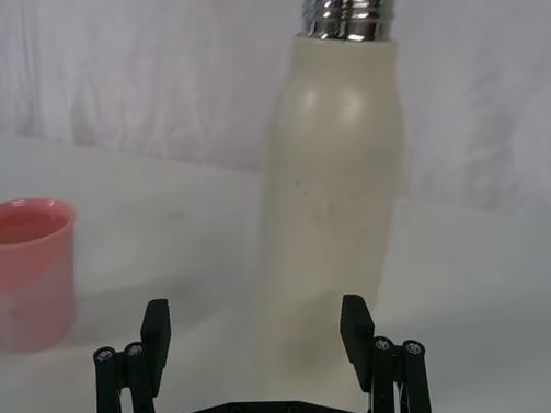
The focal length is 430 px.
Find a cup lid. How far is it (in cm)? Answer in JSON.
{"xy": [21, 271], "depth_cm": 25.5}
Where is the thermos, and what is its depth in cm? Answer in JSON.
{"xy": [333, 197], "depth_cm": 18.3}
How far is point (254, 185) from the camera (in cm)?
57.7
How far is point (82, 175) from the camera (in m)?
0.590
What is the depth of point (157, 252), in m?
0.407
